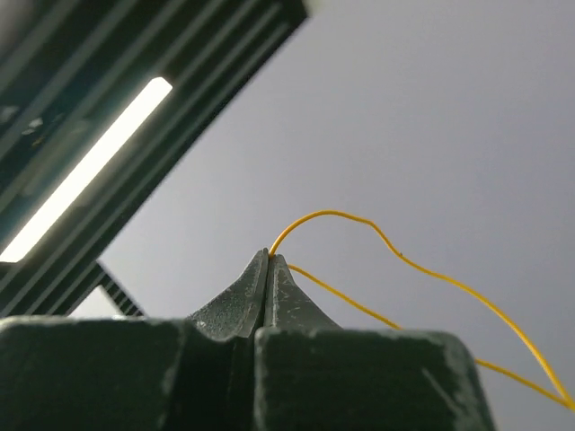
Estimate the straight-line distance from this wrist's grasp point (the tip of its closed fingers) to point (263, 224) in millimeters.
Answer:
621

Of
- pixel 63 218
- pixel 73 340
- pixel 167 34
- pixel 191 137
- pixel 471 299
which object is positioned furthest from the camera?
pixel 191 137

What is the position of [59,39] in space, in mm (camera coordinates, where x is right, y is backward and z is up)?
(-821, -1259, 648)

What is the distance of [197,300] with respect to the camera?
0.775 metres

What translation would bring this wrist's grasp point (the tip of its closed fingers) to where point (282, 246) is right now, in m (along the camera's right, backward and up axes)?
(-0.002, -0.617, -0.045)

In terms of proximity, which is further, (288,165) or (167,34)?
(167,34)

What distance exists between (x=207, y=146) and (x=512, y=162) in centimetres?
64.9

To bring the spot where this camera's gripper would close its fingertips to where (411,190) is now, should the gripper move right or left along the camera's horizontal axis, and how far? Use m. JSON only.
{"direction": "right", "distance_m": 0.257}

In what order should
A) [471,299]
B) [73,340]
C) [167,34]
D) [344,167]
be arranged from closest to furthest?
[73,340] < [471,299] < [344,167] < [167,34]

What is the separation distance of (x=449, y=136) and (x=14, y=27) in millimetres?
1365

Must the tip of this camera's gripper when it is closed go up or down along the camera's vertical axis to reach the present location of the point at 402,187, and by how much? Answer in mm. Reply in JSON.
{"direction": "up", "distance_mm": 80}

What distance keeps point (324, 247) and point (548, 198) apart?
430mm

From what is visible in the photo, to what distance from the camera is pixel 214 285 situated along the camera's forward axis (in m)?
0.771

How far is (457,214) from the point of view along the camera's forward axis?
2.229ft

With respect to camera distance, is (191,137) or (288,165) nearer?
(288,165)

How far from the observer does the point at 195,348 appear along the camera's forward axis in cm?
3.9

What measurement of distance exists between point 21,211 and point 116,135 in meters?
0.554

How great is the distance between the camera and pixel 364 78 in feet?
2.543

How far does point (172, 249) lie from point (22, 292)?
64.62 inches

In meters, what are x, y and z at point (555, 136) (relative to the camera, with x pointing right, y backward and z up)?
(0.513, -0.662, 0.156)

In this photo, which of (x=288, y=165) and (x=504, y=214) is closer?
(x=504, y=214)

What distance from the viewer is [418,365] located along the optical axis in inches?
1.24

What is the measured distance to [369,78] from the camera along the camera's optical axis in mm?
772

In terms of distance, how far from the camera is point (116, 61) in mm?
1436

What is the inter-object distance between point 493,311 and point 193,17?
5.302 ft

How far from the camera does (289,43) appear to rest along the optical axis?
840mm

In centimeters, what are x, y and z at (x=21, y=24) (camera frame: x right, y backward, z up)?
(-86.7, -114.0, 63.2)
